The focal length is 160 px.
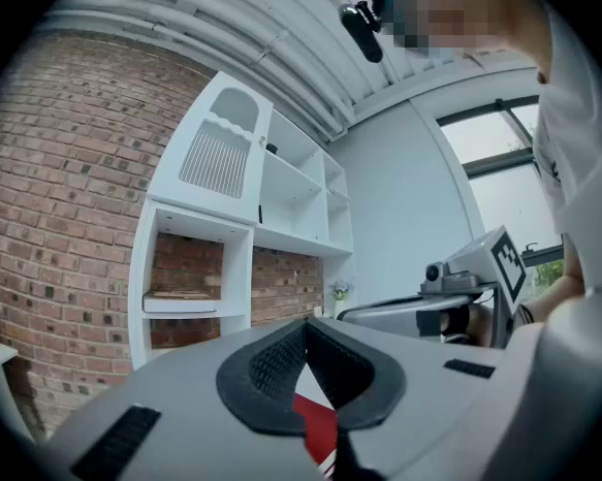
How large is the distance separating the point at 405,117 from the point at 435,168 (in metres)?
0.73

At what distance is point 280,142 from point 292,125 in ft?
0.45

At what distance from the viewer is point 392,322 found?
0.338 ft

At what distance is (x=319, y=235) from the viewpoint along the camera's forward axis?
791mm

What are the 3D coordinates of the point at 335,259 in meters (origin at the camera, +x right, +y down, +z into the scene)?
(0.232, 0.130, 1.038)

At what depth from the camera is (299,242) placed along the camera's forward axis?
26.48 inches

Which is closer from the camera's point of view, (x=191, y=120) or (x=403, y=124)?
(x=191, y=120)

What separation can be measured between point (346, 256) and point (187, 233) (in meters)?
0.87

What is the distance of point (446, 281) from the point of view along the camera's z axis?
0.11 m

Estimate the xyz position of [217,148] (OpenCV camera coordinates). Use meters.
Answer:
(-0.258, -0.287, 0.412)

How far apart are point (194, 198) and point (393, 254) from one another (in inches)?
38.34

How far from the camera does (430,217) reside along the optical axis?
78.1cm

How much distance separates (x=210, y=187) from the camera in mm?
383

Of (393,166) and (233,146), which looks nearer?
(233,146)

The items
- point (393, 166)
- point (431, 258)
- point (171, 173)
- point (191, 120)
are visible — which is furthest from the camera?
point (393, 166)

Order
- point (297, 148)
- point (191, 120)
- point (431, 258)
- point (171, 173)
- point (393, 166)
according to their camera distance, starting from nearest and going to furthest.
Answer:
1. point (171, 173)
2. point (191, 120)
3. point (431, 258)
4. point (297, 148)
5. point (393, 166)

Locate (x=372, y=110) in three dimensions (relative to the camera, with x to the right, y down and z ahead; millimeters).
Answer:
(730, -1364, 1270)

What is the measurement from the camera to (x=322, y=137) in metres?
1.58

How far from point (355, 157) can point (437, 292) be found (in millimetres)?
1468

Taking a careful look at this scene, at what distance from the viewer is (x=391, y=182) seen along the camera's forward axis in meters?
1.01

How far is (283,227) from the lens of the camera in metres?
0.89

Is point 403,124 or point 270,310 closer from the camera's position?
point 270,310

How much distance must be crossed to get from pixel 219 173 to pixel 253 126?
28.0 cm
